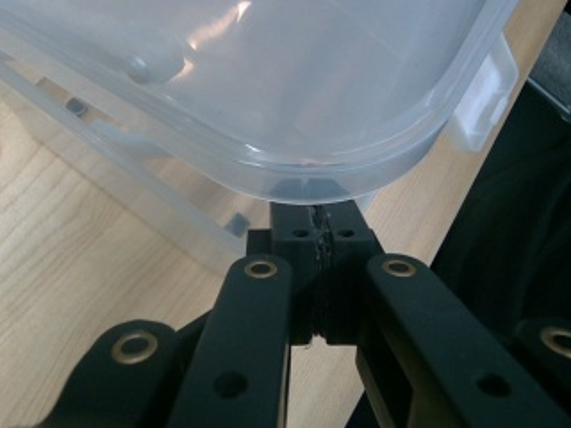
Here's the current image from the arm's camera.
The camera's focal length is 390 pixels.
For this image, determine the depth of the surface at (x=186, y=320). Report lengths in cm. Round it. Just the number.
21
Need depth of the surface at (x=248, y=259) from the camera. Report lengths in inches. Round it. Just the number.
3
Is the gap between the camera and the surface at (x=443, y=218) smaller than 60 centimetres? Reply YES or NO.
YES
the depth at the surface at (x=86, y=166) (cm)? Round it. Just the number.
22
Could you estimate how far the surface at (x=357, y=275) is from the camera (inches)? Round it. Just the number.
3
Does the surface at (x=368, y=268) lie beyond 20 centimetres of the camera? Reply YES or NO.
NO
